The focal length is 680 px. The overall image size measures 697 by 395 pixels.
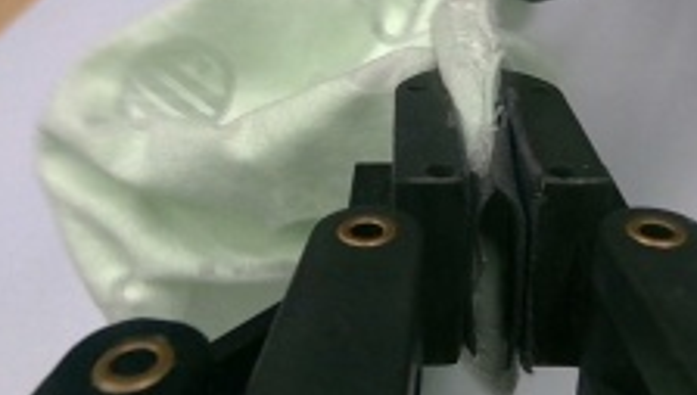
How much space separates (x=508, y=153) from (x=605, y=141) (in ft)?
0.48

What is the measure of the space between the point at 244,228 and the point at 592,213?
10.6 centimetres

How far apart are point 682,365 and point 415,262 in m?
0.03

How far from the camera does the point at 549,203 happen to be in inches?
3.15

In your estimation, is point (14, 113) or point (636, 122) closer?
point (636, 122)

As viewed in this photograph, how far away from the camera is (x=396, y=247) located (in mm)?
74

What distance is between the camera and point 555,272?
83 millimetres

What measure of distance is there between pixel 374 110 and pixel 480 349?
0.07 m

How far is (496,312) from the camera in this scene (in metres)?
0.09

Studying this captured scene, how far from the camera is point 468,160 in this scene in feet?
0.30

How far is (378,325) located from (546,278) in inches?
1.20

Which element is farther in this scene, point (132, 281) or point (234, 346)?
point (132, 281)

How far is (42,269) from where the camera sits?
0.907 feet

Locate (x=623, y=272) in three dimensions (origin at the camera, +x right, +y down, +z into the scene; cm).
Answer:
(2.8, 0.8, 6.7)

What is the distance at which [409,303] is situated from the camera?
0.07 metres

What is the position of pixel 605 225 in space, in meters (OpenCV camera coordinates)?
(0.029, 0.003, 0.074)

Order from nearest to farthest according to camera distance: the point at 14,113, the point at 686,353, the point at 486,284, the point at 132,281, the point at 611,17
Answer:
1. the point at 686,353
2. the point at 486,284
3. the point at 132,281
4. the point at 611,17
5. the point at 14,113

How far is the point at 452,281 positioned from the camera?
8.5cm

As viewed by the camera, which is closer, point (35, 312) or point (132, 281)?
point (132, 281)

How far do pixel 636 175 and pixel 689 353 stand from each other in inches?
6.82

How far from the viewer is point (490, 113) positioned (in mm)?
100

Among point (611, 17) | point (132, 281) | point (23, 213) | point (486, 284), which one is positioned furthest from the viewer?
point (23, 213)

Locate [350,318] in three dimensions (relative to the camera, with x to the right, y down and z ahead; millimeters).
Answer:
(0, 11, 63)
